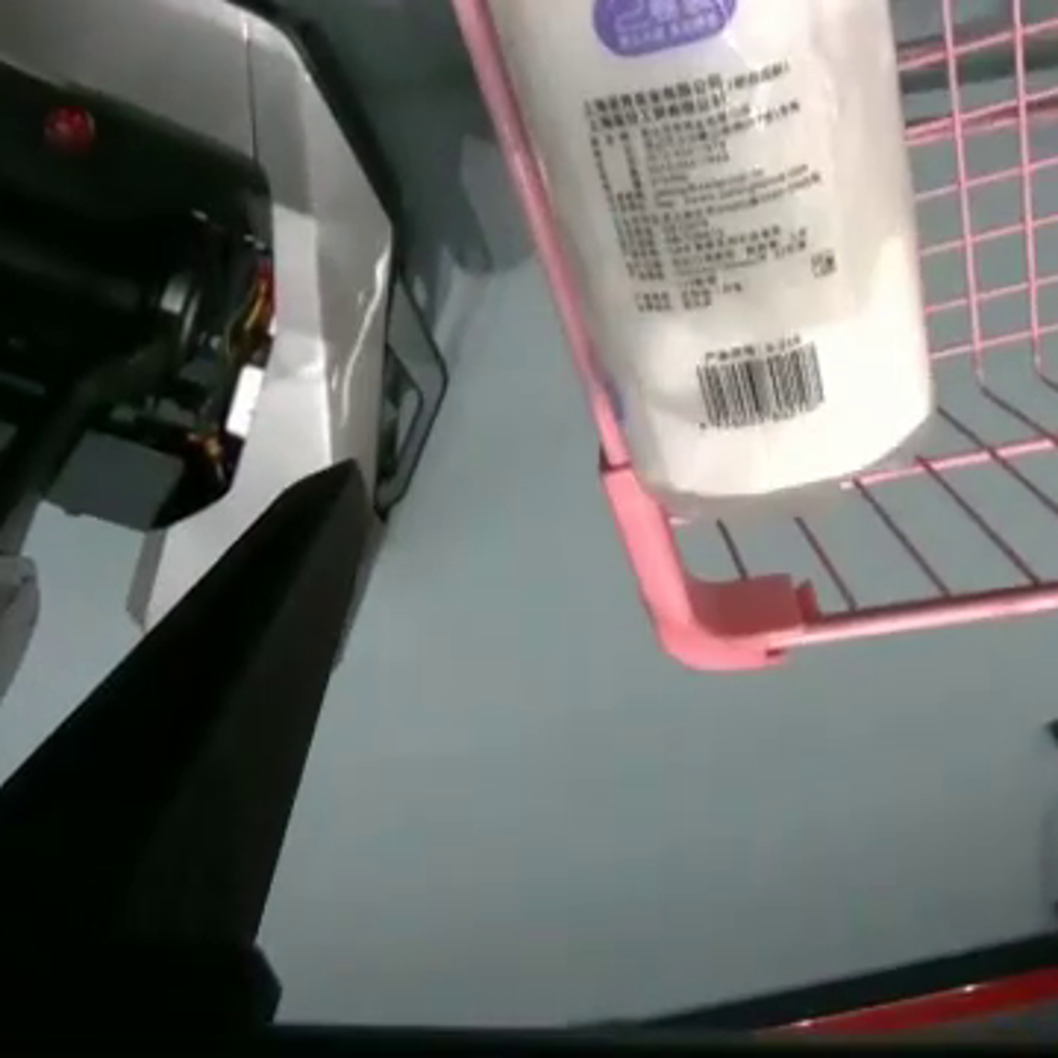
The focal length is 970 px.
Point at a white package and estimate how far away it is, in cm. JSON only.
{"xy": [709, 104], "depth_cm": 18.1}
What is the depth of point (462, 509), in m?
1.063
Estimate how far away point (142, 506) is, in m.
0.949
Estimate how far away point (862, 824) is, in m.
1.453
